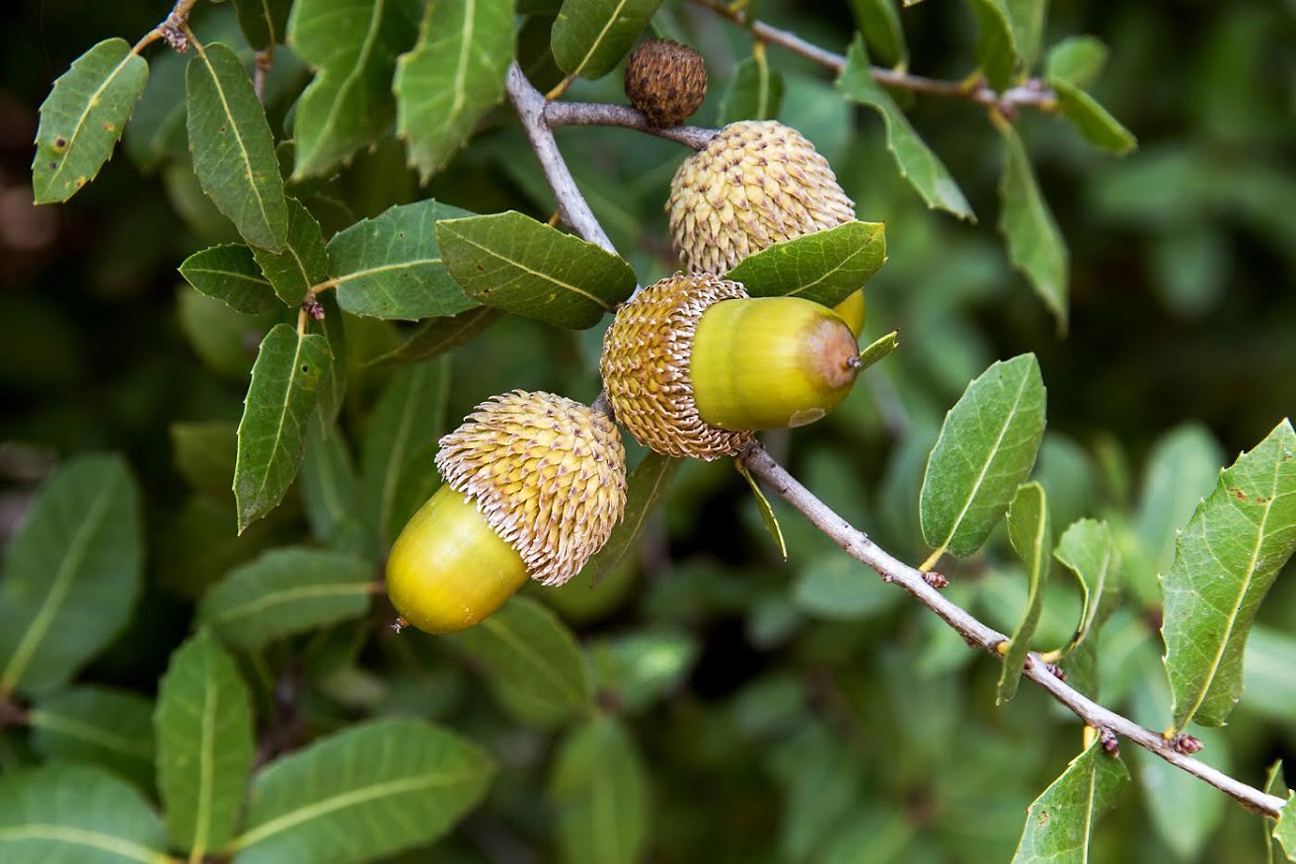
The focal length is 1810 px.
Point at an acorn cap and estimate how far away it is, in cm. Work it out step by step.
Position in the image: (541, 476)
Opposite edges: (476, 409), (600, 546)
Span in pixels = √((600 - 476)² + (546 - 409)²) = 185 px
Physical span ≈ 2.6 cm
Depth = focal length · physical span / span in pixels = 1810 · 2.6 / 185 = 25.4 cm
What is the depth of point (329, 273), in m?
0.262
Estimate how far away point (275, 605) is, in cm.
30.5
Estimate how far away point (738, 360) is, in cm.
23.6
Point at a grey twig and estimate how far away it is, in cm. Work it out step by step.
Position in the image: (850, 532)
Opposite edges: (507, 85), (1278, 811)
Span in pixels = √((1278 - 507)² + (811 - 85)²) = 1059 px
Physical span ≈ 14.6 cm
Depth = focal length · physical span / span in pixels = 1810 · 14.6 / 1059 = 25.0 cm
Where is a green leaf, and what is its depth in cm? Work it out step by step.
Position in the image: (1037, 579)
Opposite edges: (1011, 698), (1037, 483)
Span in pixels = √((1037 - 1011)² + (698 - 483)²) = 217 px
Physical span ≈ 2.9 cm
Depth = focal length · physical span / span in pixels = 1810 · 2.9 / 217 = 24.2 cm
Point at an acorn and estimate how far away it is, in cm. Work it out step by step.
Position in the image: (721, 363)
Opposite edges: (601, 371), (858, 358)
Span in pixels = √((858 - 601)² + (371 - 358)²) = 257 px
Physical span ≈ 3.4 cm
Depth = focal length · physical span / span in pixels = 1810 · 3.4 / 257 = 23.9 cm
